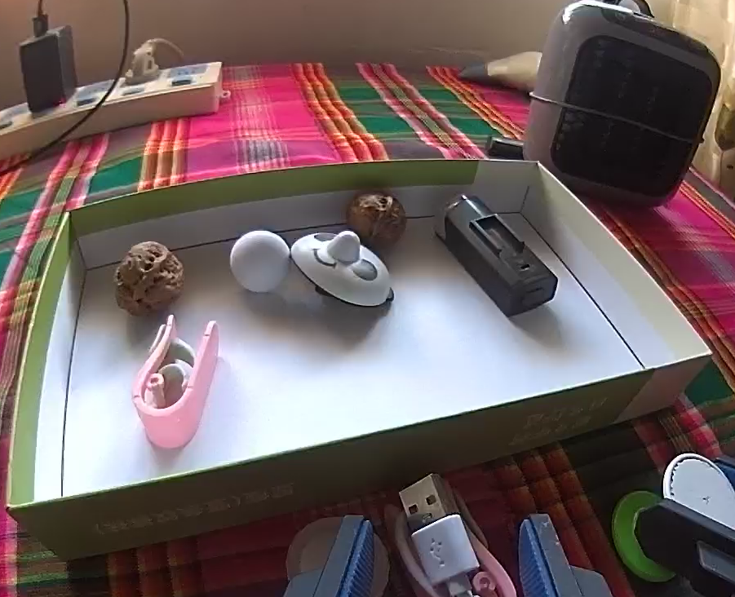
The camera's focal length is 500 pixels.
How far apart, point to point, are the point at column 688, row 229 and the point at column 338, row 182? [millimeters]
257 mm.

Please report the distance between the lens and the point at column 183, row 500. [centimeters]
12 cm.

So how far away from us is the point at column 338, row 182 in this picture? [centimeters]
24 cm.

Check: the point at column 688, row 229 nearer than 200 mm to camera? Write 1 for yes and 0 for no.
0

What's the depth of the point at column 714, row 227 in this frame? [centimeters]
33 cm.

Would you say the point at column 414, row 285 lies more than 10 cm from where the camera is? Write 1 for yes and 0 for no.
1

